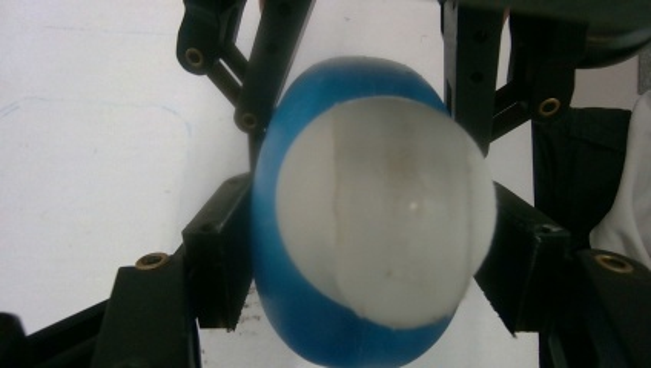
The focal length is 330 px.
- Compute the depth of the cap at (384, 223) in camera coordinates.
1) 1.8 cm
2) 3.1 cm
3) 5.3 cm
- 3
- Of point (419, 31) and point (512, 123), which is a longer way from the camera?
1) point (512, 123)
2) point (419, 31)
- 2
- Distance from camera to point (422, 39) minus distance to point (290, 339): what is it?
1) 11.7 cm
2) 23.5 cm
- 2
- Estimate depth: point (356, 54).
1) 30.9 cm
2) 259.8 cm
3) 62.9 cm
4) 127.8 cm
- 1
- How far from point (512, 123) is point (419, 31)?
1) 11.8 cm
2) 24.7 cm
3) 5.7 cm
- 2
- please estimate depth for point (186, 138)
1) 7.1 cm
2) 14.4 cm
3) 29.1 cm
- 3
